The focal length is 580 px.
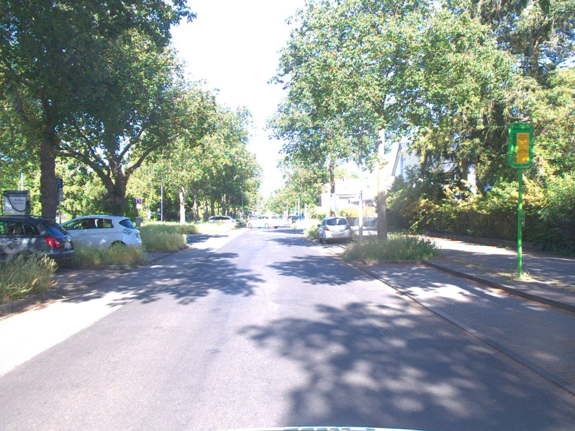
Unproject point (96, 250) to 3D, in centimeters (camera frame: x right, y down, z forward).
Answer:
(-598, 105, 1825)

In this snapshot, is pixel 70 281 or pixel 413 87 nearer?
pixel 70 281

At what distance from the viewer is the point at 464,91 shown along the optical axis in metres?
19.0

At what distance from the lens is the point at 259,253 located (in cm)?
2330

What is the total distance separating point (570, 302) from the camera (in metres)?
9.35

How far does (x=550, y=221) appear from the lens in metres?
20.0

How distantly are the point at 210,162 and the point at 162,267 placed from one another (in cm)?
2865

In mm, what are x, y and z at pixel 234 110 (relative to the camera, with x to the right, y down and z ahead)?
(-5463, -10257, 59586)

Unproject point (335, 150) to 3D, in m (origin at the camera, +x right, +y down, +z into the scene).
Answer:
(3.25, -4.20, 39.13)

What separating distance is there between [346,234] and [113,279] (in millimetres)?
19383

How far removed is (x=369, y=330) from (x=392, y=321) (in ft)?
2.93

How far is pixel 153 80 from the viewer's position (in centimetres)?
2196

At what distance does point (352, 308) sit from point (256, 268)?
7146 millimetres

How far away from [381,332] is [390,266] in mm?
10134

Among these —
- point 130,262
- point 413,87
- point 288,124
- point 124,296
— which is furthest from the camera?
point 288,124

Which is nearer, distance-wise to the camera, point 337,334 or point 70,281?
point 337,334

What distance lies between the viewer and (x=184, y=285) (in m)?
12.9

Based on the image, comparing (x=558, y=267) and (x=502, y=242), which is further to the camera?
(x=502, y=242)

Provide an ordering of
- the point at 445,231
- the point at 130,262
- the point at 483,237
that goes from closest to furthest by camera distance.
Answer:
1. the point at 130,262
2. the point at 483,237
3. the point at 445,231

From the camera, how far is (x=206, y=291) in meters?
11.8

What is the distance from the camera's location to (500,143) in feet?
106

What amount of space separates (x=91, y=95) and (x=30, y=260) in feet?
17.5

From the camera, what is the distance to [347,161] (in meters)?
37.1
